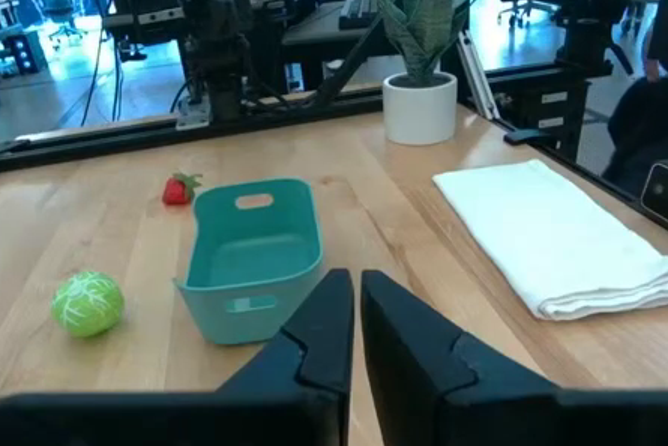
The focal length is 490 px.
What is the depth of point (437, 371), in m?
0.063
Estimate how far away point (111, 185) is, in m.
0.634
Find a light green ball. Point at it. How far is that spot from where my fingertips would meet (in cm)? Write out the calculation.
Where the fingertips would meet: pixel (359, 295), depth: about 11.0 cm
Light green ball: pixel (89, 298), depth: about 35.8 cm
Ahead = object depth - fingertip depth = 35.8 - 11.0 = 24.8 cm
Right of the fingertips: about -17.6 cm
Down from the fingertips: about 4.6 cm
Straight-line distance = sqrt(ahead^2 + right^2 + down^2) = sqrt(24.8^2 + (-17.6)^2 + 4.6^2) = 30.8 cm
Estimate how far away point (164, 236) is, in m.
0.500
